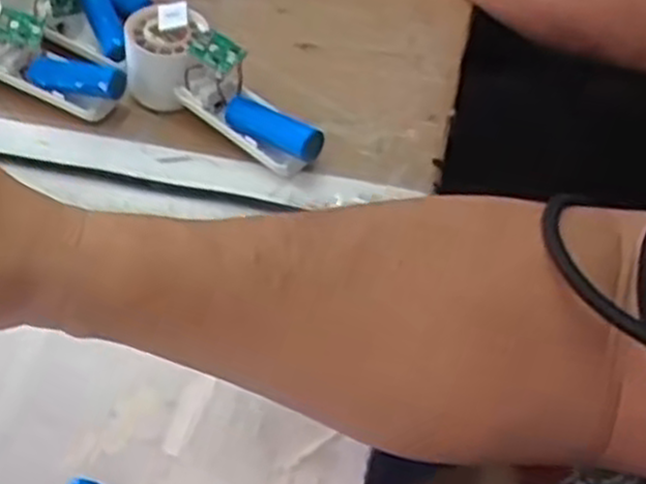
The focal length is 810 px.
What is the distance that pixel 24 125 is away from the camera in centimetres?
55.7

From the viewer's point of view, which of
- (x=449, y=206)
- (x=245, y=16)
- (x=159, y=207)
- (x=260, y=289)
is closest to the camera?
(x=260, y=289)

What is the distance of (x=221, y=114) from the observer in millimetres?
549

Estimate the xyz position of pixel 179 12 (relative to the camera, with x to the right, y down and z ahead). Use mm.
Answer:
(-99, -156, 553)

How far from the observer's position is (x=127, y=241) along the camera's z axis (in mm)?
294

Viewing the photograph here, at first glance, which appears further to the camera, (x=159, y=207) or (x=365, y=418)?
(x=159, y=207)

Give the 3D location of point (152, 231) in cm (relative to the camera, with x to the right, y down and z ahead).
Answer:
(-6.4, -0.4, 30.1)

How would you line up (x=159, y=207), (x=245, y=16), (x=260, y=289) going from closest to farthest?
(x=260, y=289)
(x=159, y=207)
(x=245, y=16)

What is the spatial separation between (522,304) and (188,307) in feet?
0.408

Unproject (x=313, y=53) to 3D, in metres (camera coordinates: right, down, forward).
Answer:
(-0.010, -0.142, 0.628)

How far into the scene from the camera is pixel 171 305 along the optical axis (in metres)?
0.305

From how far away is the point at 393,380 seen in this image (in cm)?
32.3

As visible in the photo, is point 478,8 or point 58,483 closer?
point 58,483

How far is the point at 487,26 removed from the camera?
683 millimetres

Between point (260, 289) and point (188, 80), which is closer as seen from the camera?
point (260, 289)

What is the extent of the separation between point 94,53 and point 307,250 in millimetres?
350

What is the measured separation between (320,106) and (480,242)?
11.14 inches

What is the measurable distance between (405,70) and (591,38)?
0.412 feet

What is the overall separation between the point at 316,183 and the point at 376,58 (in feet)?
0.466

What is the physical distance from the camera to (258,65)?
2.039ft

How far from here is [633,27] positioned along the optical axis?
1.967 ft

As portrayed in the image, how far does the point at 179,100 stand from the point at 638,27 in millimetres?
311

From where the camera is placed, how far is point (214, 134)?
55.0 cm
